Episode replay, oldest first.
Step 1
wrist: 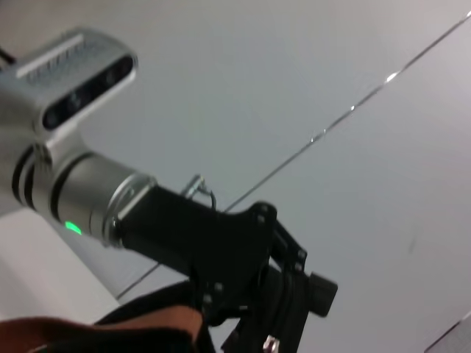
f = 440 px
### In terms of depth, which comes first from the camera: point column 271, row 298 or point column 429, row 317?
point column 271, row 298

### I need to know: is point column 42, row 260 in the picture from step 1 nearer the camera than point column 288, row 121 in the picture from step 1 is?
yes

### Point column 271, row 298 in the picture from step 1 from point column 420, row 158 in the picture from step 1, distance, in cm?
about 56.0cm

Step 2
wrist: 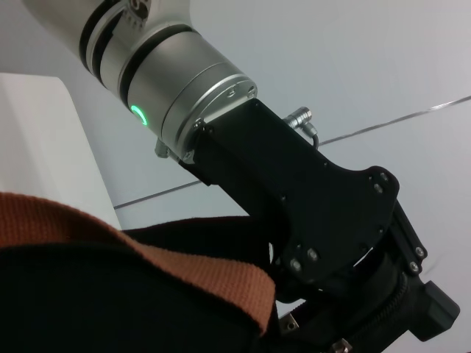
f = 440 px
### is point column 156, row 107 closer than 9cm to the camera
no

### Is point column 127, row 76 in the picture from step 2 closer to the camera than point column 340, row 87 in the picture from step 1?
yes

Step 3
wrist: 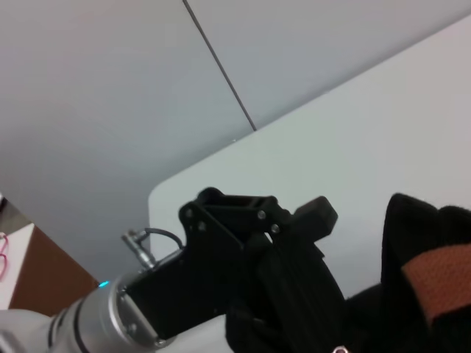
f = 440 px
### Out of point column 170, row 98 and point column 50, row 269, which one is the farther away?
point column 50, row 269

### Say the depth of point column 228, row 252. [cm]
about 22.1cm

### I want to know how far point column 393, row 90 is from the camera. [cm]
about 58.5cm

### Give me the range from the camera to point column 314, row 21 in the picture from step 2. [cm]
about 62.8cm

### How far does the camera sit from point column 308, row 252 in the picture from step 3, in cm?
about 20.2cm

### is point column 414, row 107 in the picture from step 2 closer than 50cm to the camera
no

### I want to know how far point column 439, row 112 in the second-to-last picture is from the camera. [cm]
about 64.3cm

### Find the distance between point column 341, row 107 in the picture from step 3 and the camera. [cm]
about 61.2cm

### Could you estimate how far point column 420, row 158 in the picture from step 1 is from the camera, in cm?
about 72.1cm

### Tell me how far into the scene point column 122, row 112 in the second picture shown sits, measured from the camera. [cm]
about 63.7cm

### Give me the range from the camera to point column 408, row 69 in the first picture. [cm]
about 72.0cm

